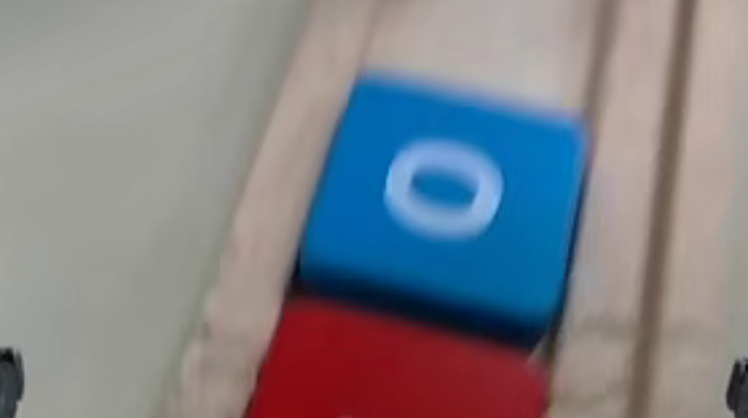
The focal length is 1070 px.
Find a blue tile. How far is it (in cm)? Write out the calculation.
Pixel: (446, 202)
Endpoints: (323, 175), (573, 236)
Size in pixels = sqrt((573 - 323)^2 + (236 - 175)^2) = 257 px
Physical size: about 2.9 cm
Depth = focal length * physical size / size in pixels = 1070 * 2.9 / 257 = 12.1 cm
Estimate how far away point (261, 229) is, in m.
0.123
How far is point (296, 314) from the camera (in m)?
0.114
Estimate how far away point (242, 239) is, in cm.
12.3
